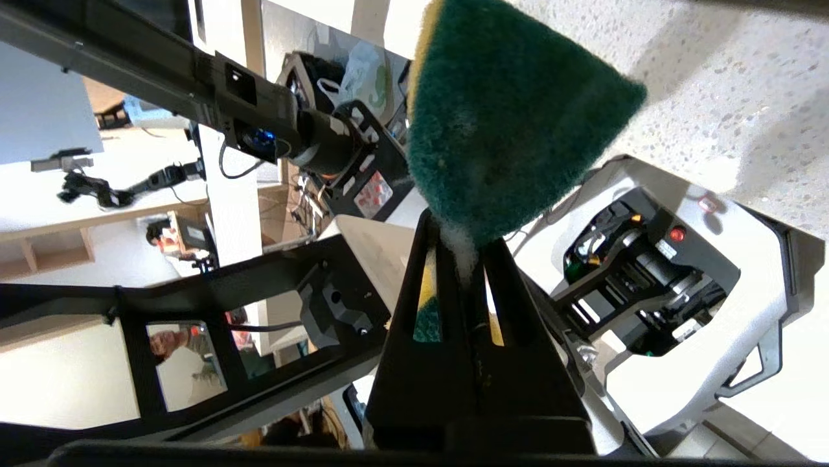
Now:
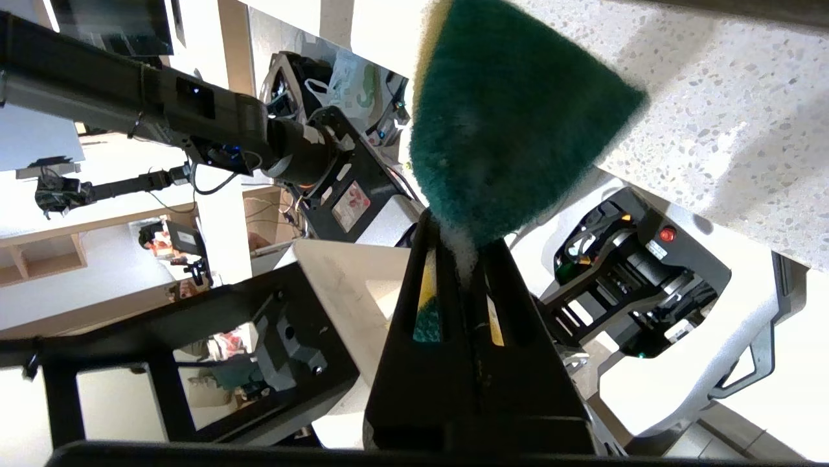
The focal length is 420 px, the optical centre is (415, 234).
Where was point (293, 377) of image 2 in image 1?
[338, 339]
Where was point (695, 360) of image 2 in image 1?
[702, 359]
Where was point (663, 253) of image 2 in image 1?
[673, 252]
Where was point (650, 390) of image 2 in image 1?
[657, 389]
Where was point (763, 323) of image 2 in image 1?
[771, 322]
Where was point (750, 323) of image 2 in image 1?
[758, 322]
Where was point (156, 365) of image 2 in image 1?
[212, 325]
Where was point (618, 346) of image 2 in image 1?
[625, 346]
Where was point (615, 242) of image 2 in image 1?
[625, 242]
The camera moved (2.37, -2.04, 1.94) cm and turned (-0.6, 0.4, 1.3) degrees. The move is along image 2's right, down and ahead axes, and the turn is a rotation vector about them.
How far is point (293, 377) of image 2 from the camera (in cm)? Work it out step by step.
Match in image 1: (338, 339)
Lens distortion: small
Corrected for the turn = (338, 339) rotated by (0.6, -0.4, -1.3) degrees = (338, 336)
Disparity in x = 338 - 293 = 45 px
Pixels from centre = 338 - 415 = -77 px
Depth = (focal length × move right - pixels from centre × move ahead) / disparity = (420 × 2.37 - (-77) × 1.94) / 45 = (995.4 - (-149.38)) / 45 = 1144.78 / 45 = 25.4 cm
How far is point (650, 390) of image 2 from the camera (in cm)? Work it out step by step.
Match in image 1: (657, 389)
Lens distortion: small
Corrected for the turn = (657, 389) rotated by (0.6, -0.4, -1.3) degrees = (656, 378)
Disparity in y = 378 - 390 = -12 px
Pixels from centre = 378 - 234 = 144 px
Depth = (focal length × move down - pixels from centre × move ahead) / disparity = (420 × (-2.04) - 144 × 1.94) / (-12) = (-856.8 - 279.36) / (-12) = -1136.16 / (-12) = 94.7 cm
